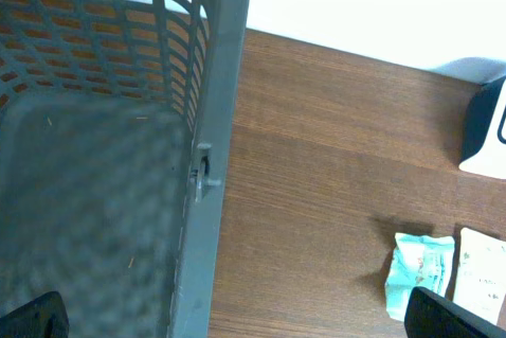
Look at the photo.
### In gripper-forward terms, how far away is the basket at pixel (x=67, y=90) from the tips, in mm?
Approximately 370 mm.

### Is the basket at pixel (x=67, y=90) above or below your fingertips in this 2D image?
The basket at pixel (x=67, y=90) appears above the fingertips in the 2D image.

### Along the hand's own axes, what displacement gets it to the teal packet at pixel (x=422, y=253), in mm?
You'd move 234 mm to the right, 195 mm down and 284 mm forward.

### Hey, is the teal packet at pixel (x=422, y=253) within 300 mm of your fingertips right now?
no

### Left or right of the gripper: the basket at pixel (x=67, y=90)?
Left, I think.

